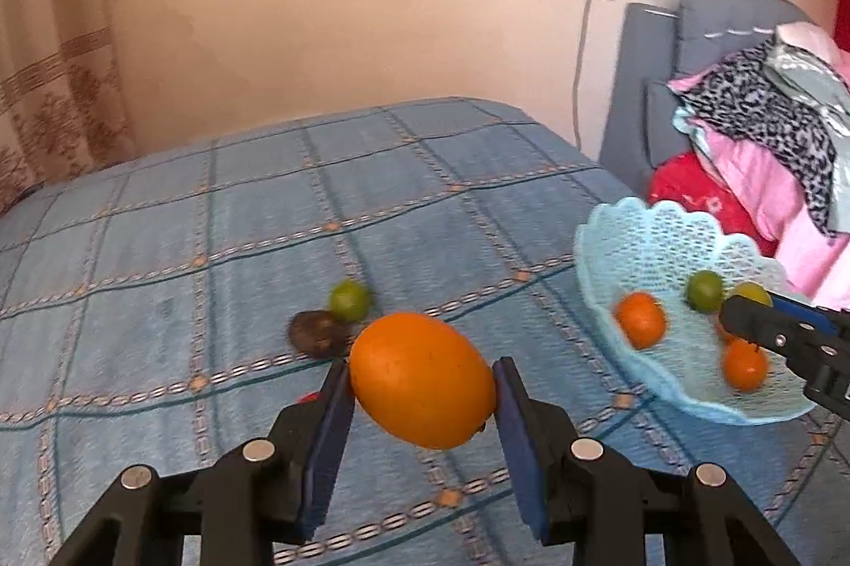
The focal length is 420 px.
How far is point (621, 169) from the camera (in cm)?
158.6
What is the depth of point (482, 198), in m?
0.41
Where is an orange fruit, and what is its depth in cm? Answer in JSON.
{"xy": [423, 379], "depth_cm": 10.4}
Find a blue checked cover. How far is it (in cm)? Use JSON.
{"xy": [165, 302], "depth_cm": 30.1}
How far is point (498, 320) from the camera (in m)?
0.30
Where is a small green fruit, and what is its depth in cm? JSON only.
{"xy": [350, 299], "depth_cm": 28.6}
